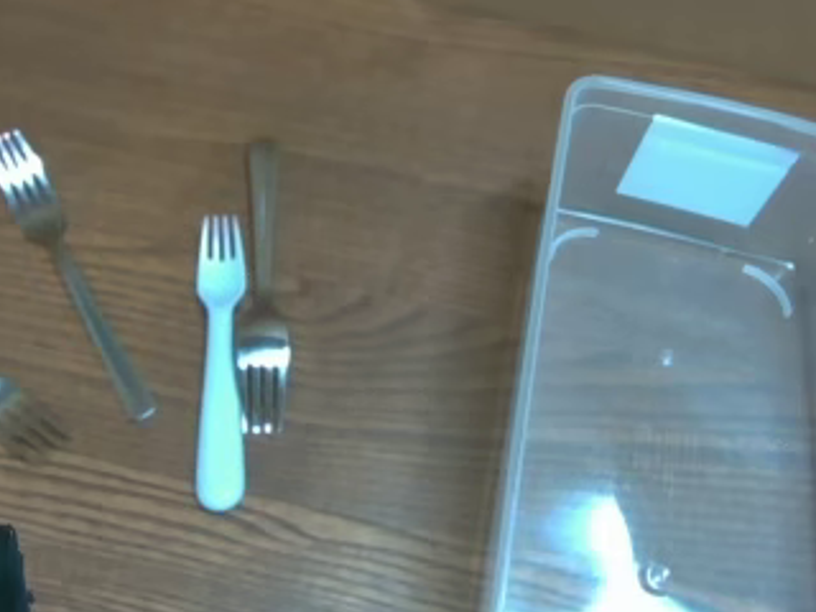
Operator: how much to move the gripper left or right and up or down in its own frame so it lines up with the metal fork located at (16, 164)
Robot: Left by 0.228 metres and down by 0.071 metres.
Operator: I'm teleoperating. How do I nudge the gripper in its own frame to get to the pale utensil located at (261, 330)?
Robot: Left by 0.088 metres, down by 0.140 metres and forward by 0.300 metres.
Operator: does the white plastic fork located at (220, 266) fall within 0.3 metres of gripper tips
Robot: No.
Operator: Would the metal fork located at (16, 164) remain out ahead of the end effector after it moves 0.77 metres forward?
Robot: No.
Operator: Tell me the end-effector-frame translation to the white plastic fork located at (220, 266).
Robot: Left by 0.113 metres, down by 0.117 metres and forward by 0.330 metres.
